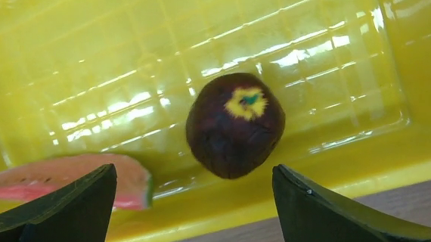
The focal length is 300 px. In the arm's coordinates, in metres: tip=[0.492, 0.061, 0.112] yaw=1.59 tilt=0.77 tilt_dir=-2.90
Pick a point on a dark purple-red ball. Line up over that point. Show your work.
Dark purple-red ball: at (236, 125)
Where the gripper would land: (206, 154)
Gap right in the picture: about 0.018 m
Gap up in the picture: about 0.019 m
Picture right, in the arm's axes = (cos(yaw), sin(yaw)) = (cos(1.59), sin(1.59)) = (-0.019, 1.000)
Picture up, in the arm's axes = (-sin(yaw), cos(yaw)) = (-1.000, -0.019)
Move = gap right * picture right + gap up * picture up = 0.018 * (-0.019, 1.000) + 0.019 * (-1.000, -0.019) = (-0.019, 0.018) m
Target = tip + move = (0.492, 0.061) + (-0.019, 0.018) = (0.473, 0.079) m
Distance to move = sqrt((-0.019)^2 + 0.018^2) = 0.026 m
Lined up to begin with (within 0.02 m)? 0.026 >= 0.02, so no
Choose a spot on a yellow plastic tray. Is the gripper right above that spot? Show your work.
Yellow plastic tray: at (136, 32)
Where the gripper would land: (206, 154)
Gap right in the picture: about -0.066 m
Gap up in the picture: about 0.088 m
Picture right, in the arm's axes = (cos(yaw), sin(yaw)) = (cos(1.59), sin(1.59)) = (-0.019, 1.000)
Picture up, in the arm's axes = (-sin(yaw), cos(yaw)) = (-1.000, -0.019)
Move = gap right * picture right + gap up * picture up = -0.066 * (-0.019, 1.000) + 0.088 * (-1.000, -0.019) = (-0.087, -0.068) m
Target = tip + move = (0.492, 0.061) + (-0.087, -0.068) = (0.405, -0.007) m
Distance to move = sqrt((-0.087)^2 + (-0.068)^2) = 0.110 m
Lined up (within 0.02 m)? 0.110 >= 0.02, so no
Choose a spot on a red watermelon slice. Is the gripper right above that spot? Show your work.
Red watermelon slice: at (53, 179)
Where the gripper would land: (206, 154)
Gap right in the picture: about -0.121 m
Gap up in the picture: about -0.027 m
Picture right, in the arm's axes = (cos(yaw), sin(yaw)) = (cos(1.59), sin(1.59)) = (-0.019, 1.000)
Picture up, in the arm's axes = (-sin(yaw), cos(yaw)) = (-1.000, -0.019)
Move = gap right * picture right + gap up * picture up = -0.121 * (-0.019, 1.000) + (-0.027) * (-1.000, -0.019) = (0.029, -0.120) m
Target = tip + move = (0.492, 0.061) + (0.029, -0.120) = (0.521, -0.059) m
Distance to move = sqrt(0.029^2 + (-0.120)^2) = 0.123 m
Lined up (within 0.02 m)? 0.123 >= 0.02, so no
